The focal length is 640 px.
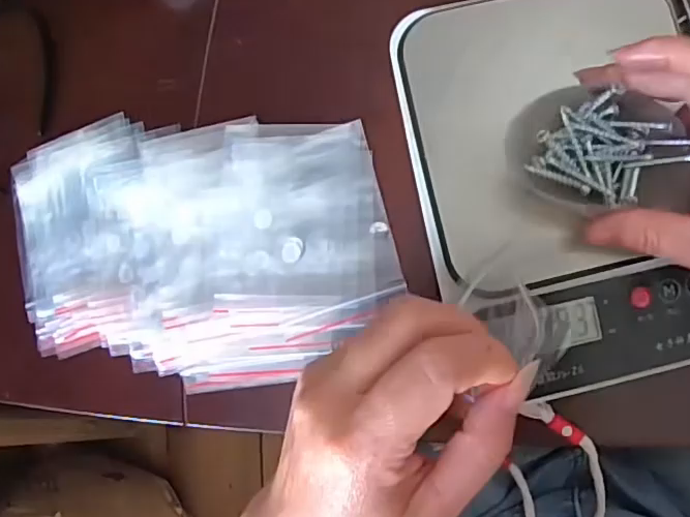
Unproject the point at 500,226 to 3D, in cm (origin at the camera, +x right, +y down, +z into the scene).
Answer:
(7.0, -1.5, 28.2)

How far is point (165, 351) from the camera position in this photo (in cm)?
35.2

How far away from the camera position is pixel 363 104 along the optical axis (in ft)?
1.093

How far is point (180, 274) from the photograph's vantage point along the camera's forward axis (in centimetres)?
35.2

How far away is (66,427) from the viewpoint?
77.0 cm

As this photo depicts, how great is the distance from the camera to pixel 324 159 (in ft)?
1.116

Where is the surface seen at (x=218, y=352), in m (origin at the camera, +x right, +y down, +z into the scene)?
(-0.070, 0.048, 0.340)

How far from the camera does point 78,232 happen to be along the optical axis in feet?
1.213

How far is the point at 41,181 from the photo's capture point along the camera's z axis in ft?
1.218

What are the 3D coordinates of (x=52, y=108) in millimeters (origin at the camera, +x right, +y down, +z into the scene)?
(-198, -98, 380)

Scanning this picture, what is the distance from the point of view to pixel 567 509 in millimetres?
331

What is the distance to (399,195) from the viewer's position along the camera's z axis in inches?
12.67
